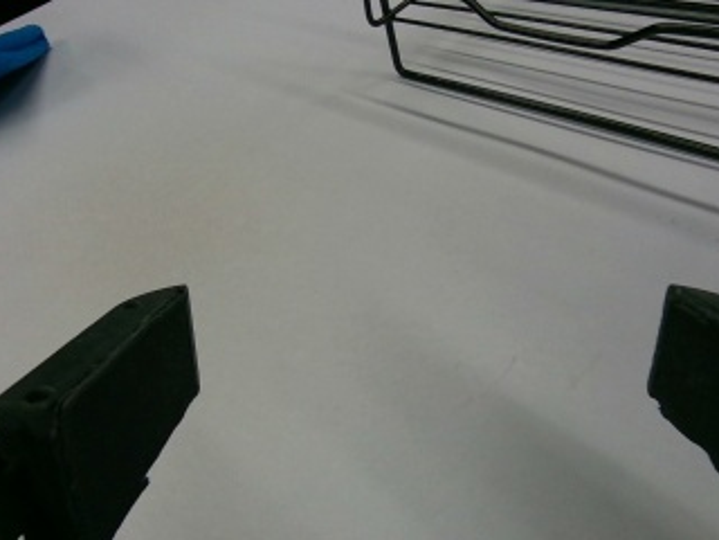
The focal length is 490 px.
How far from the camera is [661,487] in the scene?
0.398ft

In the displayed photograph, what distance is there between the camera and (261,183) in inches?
9.47

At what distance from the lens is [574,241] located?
17.6 centimetres

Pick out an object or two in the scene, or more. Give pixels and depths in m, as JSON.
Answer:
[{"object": "rack", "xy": [621, 68], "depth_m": 0.233}]

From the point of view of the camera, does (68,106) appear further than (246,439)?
Yes

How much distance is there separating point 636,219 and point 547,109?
0.077 meters

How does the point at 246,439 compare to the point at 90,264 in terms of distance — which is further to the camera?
the point at 90,264

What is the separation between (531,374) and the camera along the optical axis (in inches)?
5.84

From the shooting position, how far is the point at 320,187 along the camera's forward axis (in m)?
0.228

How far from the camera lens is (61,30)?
45.3 centimetres

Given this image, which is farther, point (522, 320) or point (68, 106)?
point (68, 106)

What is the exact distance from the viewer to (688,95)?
210 mm

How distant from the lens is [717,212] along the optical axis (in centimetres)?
16.9

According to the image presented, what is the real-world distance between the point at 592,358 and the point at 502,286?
0.038m

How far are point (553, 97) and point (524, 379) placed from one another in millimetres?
149

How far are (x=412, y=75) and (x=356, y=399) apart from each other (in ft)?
0.616

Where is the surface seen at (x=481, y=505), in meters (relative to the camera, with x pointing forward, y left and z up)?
(0.129, -0.033, -0.063)

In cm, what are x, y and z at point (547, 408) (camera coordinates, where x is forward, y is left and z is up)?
(14.1, -5.5, -4.1)
